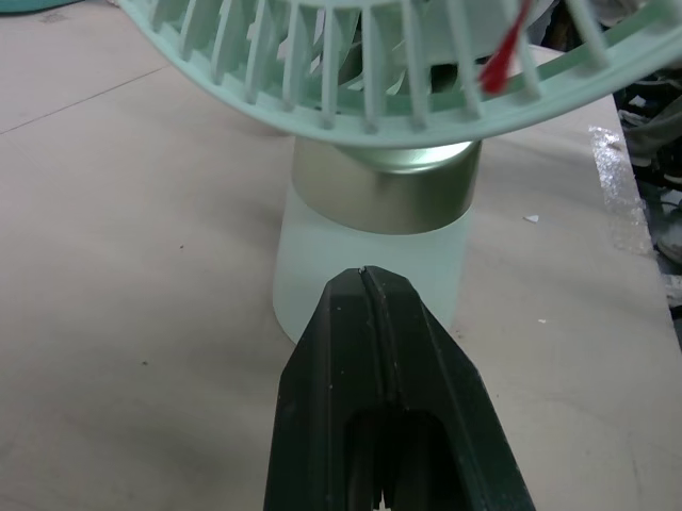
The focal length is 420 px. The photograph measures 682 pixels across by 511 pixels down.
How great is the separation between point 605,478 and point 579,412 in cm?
2.4

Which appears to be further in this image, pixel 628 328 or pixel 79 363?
pixel 628 328

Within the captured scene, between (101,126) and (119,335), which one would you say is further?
(101,126)

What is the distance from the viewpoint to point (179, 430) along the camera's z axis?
0.13 metres

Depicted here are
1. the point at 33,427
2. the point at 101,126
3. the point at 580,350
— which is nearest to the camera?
the point at 33,427

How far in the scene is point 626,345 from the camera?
191mm

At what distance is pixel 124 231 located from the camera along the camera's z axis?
192 mm

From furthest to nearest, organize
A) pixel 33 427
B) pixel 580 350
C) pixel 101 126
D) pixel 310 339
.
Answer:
pixel 101 126, pixel 580 350, pixel 33 427, pixel 310 339

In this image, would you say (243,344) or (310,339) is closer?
(310,339)

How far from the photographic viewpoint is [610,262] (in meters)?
0.24

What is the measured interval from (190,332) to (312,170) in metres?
0.08

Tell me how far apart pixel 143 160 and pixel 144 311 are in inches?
4.48

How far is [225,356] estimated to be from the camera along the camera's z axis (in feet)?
0.50

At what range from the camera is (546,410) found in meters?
0.16

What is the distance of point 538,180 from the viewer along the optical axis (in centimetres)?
30.1

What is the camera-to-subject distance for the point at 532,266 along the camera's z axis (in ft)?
0.73

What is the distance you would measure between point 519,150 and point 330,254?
0.855 feet

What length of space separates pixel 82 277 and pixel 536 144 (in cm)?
33.6

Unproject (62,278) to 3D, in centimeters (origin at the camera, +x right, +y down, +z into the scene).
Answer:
(-11.2, 0.9, 16.6)

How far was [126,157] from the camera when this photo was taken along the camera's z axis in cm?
23.7

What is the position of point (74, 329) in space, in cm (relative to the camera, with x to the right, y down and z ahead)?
(-9.7, 2.7, 15.0)

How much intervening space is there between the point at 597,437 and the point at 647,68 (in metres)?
0.14

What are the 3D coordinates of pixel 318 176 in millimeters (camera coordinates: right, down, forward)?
(-7, -23, 120)
